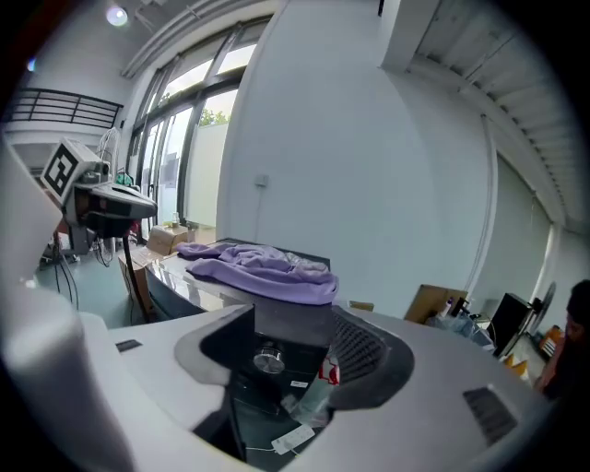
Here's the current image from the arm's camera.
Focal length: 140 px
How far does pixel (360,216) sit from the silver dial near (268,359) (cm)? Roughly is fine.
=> 86cm.
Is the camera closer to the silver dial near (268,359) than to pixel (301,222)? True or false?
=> True.
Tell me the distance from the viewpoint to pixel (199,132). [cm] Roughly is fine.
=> 127cm.
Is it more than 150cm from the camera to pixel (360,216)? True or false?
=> False.
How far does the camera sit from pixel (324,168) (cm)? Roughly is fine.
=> 82cm.
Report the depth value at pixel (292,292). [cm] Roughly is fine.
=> 34cm.
